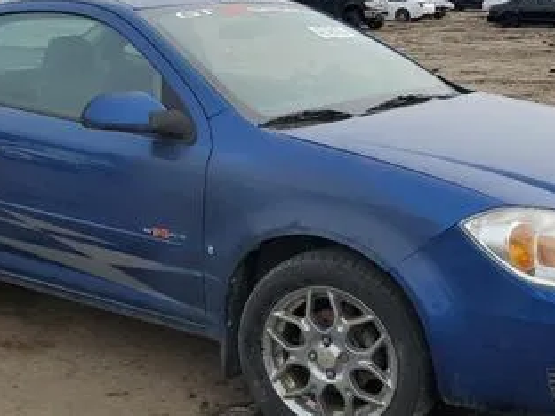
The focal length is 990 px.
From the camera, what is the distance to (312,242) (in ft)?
11.6

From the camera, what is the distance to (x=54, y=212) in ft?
13.8

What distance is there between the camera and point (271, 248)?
3669 mm

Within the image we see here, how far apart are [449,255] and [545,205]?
0.34 m

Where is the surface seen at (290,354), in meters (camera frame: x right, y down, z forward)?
(0.05, 0.54, 3.61)

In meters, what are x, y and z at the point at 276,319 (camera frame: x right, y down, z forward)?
(0.00, 0.41, 3.60)

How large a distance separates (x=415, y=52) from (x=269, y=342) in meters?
20.9

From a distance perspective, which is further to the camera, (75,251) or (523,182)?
(75,251)

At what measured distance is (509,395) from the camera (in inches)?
125

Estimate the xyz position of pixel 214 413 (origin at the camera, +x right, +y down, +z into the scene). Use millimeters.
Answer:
(-253, 823, 3946)

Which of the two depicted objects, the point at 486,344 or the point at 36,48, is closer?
the point at 486,344

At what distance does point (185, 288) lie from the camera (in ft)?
12.6

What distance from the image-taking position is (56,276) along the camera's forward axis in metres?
4.31

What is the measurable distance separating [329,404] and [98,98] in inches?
57.7

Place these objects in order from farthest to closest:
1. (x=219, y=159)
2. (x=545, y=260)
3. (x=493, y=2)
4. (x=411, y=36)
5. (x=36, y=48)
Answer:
(x=493, y=2) → (x=411, y=36) → (x=36, y=48) → (x=219, y=159) → (x=545, y=260)

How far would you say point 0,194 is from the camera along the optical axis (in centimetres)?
441

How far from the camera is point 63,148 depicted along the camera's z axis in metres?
4.12

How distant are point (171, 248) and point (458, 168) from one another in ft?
3.83

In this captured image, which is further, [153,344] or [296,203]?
[153,344]

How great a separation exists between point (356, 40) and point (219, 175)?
1493 millimetres

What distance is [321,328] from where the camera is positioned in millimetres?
3540

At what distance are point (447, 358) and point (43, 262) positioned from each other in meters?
1.97

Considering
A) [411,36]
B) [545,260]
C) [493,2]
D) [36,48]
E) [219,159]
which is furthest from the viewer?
[493,2]
